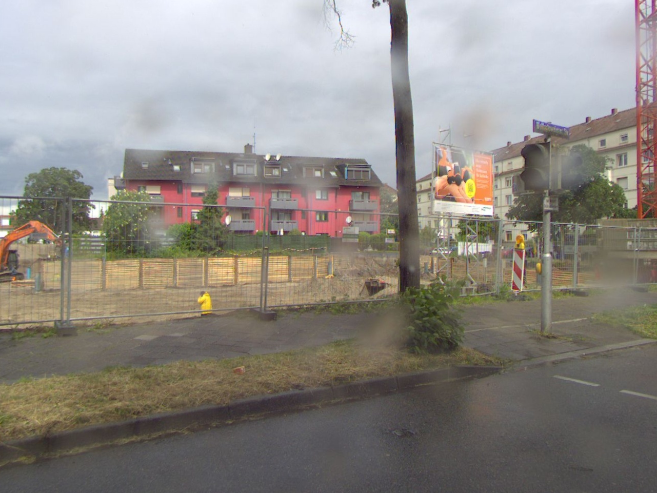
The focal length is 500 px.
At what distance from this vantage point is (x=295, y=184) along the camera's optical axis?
66628 mm

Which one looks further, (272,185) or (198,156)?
(272,185)

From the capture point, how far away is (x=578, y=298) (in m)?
13.3

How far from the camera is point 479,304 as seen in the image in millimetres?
11646

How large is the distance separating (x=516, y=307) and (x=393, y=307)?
5202 millimetres

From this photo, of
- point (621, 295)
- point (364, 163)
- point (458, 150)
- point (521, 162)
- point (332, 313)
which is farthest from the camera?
point (364, 163)

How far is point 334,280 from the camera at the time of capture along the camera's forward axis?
128 feet

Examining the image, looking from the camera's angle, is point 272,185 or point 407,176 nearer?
point 407,176

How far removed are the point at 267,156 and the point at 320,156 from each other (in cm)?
797

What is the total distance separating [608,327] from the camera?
31.8 feet

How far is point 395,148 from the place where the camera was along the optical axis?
276 inches

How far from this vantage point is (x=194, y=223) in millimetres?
49846

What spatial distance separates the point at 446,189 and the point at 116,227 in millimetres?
33114

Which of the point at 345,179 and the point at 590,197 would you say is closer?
the point at 590,197

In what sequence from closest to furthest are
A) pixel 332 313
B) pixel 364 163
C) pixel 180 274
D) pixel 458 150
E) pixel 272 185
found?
pixel 332 313, pixel 458 150, pixel 180 274, pixel 272 185, pixel 364 163

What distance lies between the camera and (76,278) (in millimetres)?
38340

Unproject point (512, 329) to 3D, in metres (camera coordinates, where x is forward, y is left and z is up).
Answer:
(8.66, -2.96, -1.29)

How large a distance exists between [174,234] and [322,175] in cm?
2487

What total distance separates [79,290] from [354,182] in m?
42.1

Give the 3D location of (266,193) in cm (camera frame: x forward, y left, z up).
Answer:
(6530, 818, 669)

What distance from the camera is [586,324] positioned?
9.70 metres

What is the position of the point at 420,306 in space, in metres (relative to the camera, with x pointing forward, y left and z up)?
(6.72, -1.17, -0.74)

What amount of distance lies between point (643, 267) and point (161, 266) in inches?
1340
